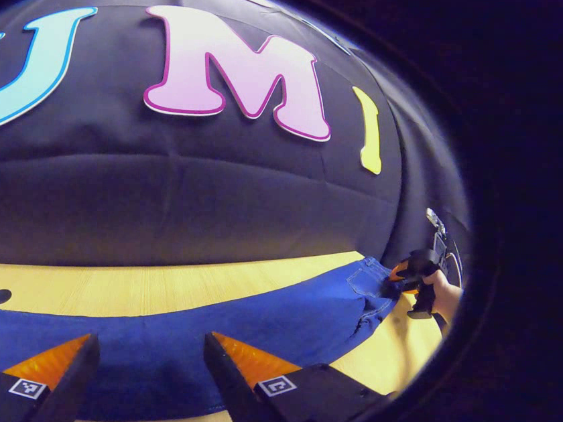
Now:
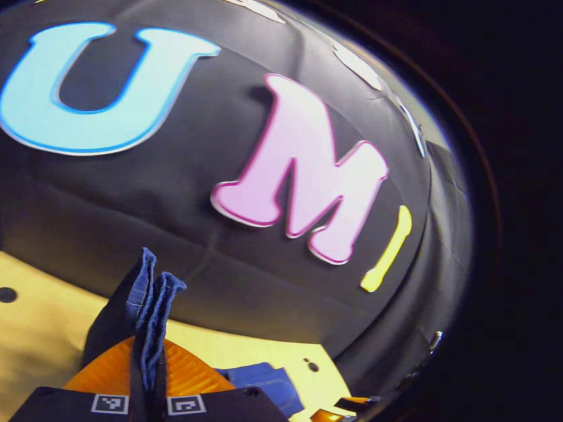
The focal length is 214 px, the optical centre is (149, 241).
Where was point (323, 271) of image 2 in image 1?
[312, 150]
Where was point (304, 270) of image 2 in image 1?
[290, 152]
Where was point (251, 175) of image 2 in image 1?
[172, 73]
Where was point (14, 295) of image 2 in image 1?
[8, 294]
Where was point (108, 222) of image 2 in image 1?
[59, 172]
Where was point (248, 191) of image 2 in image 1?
[179, 87]
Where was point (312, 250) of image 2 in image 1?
[285, 128]
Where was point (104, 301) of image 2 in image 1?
[99, 270]
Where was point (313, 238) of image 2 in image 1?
[278, 116]
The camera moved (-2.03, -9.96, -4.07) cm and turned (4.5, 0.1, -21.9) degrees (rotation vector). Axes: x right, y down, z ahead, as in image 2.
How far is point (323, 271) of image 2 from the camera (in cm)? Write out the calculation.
Match in image 1: (312, 150)
Lens distortion: too large to triangulate
Depth by eye ≈ 31.5 cm
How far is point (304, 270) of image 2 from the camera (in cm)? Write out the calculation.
Match in image 1: (290, 152)
Lens distortion: too large to triangulate
Depth by eye ≈ 32.0 cm
